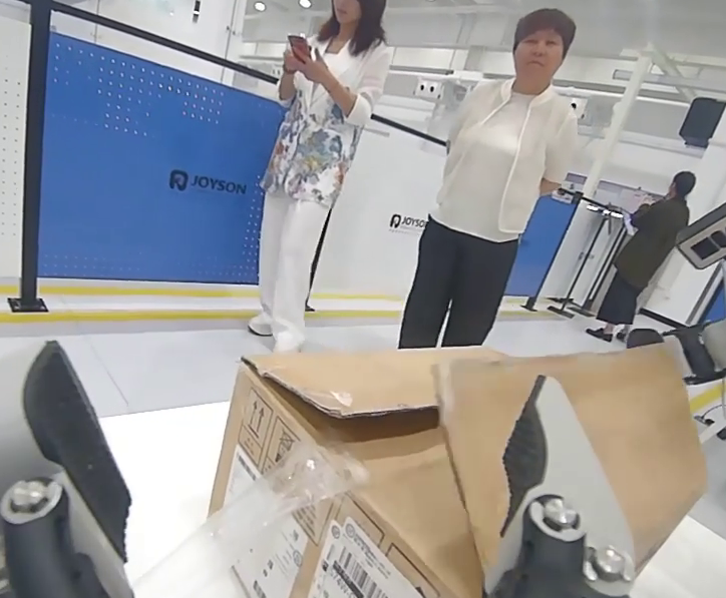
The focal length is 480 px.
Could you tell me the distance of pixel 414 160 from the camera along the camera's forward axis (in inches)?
118.97

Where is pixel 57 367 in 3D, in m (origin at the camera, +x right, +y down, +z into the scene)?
(-0.063, 0.014, 0.091)

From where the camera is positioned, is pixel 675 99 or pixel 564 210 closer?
pixel 564 210

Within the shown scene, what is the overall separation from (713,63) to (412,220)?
4.69m

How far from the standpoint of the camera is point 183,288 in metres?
2.35

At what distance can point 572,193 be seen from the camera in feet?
14.44

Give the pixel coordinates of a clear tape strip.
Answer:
[291, 481]

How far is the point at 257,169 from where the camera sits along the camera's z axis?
234.6cm

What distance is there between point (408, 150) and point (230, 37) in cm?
421.8

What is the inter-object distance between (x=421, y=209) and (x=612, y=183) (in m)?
3.97

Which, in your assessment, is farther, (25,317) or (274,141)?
(274,141)

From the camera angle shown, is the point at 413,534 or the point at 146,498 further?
the point at 146,498

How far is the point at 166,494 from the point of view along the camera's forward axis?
40.4 cm

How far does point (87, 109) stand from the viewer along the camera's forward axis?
1777 millimetres

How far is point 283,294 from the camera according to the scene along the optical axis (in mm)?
2118

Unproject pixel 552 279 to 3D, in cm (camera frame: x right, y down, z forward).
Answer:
(185.7, -17.4, 506.6)

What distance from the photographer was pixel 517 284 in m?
4.57

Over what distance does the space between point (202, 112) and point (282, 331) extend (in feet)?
3.30
